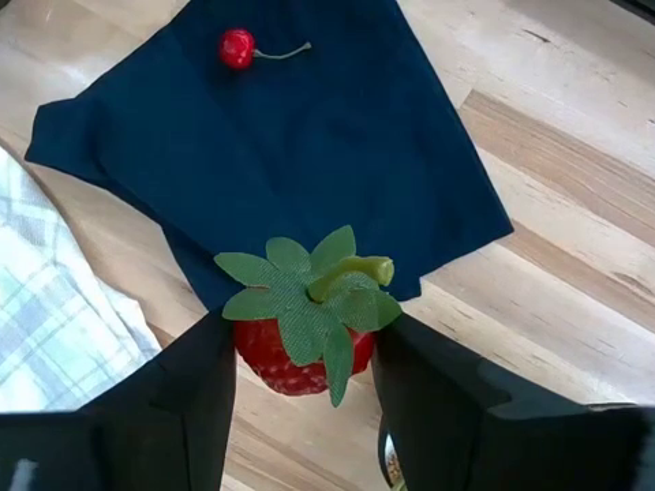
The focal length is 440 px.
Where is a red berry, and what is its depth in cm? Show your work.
Pixel: (238, 41)
Opposite edges: (237, 29), (237, 68)
Size in the image = 68 - 29 = 39 px
True size ~ 2.2 cm
Distance from the camera = focal length * true size / size in the image = 440 * 2.2 / 39 = 24.8 cm
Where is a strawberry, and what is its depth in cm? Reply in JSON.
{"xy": [310, 308], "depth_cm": 9.3}
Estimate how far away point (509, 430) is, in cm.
5.3
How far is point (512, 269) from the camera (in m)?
0.283
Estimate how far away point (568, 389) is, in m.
0.297
